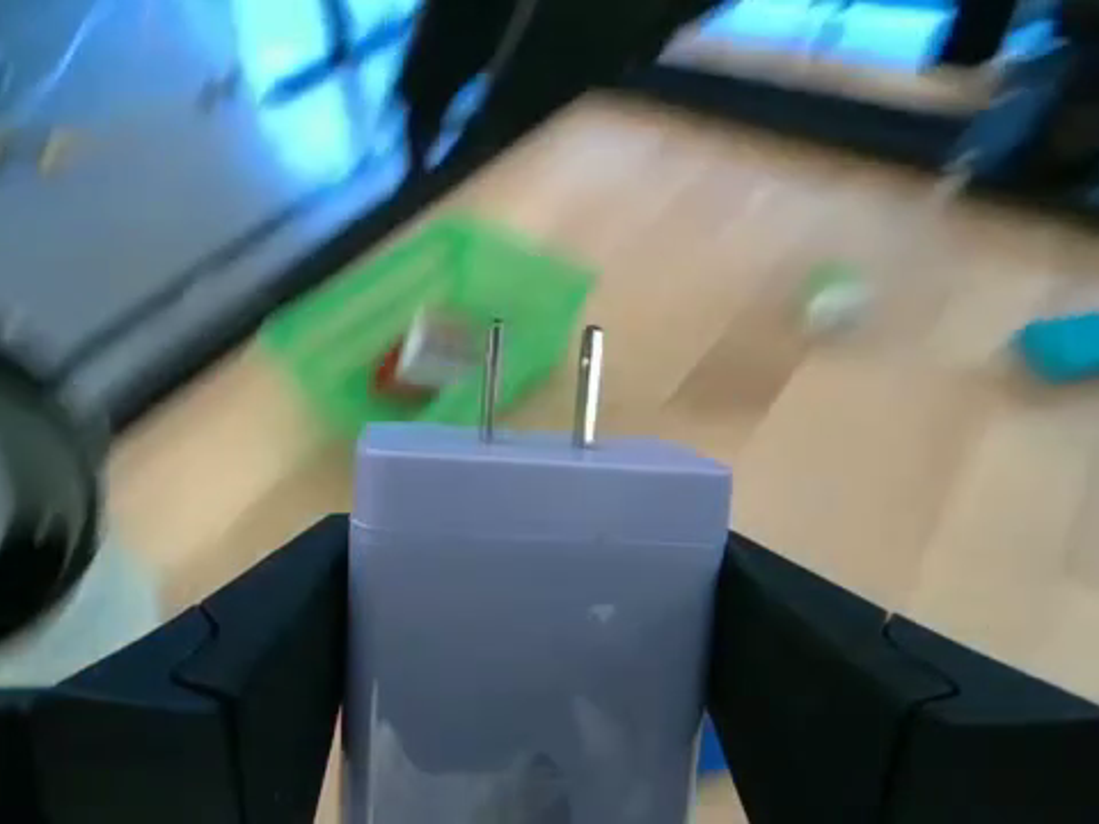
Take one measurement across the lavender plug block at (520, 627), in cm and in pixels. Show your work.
True size: about 4.2 cm
Edge pixels: (350, 622), (707, 633)
Apparent size = sqrt((707 - 350)^2 + (633 - 622)^2) = 357 px
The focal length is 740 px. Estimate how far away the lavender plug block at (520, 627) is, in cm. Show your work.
Distance from the camera = focal length * true size / apparent size = 740 * 4.2 / 357 = 8.7 cm
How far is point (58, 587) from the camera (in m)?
0.214
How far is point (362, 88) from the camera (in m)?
2.822
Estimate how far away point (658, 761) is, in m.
0.087
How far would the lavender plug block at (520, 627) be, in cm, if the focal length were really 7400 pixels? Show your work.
Distance from the camera = focal length * true size / apparent size = 7400 * 4.2 / 357 = 87.1 cm
